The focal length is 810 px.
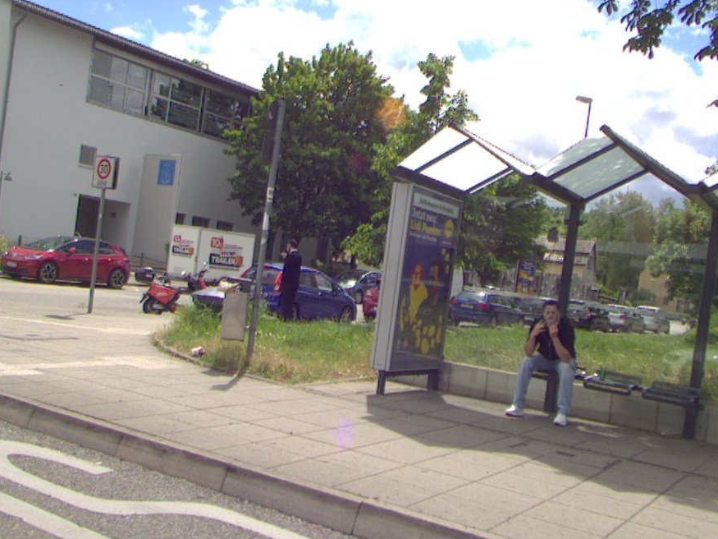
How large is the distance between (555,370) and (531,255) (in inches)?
2224

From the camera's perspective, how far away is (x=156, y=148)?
4298 centimetres

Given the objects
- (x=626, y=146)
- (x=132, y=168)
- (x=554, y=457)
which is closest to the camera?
(x=554, y=457)

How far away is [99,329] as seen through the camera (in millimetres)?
12832

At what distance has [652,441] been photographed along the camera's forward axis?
819cm

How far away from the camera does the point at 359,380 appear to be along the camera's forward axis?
998 cm

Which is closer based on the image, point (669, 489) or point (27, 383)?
point (669, 489)

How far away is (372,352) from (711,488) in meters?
5.09

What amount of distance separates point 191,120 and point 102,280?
20.4 meters

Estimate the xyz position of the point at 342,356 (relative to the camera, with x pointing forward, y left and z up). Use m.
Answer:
(10.93, 0.23, -1.13)

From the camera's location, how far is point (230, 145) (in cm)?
4727

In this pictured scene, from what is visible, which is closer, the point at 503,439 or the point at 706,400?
the point at 503,439

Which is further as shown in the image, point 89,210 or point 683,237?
point 89,210

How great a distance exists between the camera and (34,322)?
13.0 meters

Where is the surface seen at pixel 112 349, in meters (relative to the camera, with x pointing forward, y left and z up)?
(10.44, 3.22, -1.00)

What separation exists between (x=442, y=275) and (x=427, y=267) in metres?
0.36

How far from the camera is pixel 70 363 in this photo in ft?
28.8

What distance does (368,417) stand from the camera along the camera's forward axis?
7.51 m

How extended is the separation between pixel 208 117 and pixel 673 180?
40.4 meters

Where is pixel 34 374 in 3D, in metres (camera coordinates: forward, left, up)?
(7.75, 3.15, -0.98)

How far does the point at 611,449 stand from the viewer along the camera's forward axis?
752cm

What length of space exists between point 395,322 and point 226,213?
130ft

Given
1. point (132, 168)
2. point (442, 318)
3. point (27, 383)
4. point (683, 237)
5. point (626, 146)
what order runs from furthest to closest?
point (132, 168) → point (683, 237) → point (442, 318) → point (626, 146) → point (27, 383)
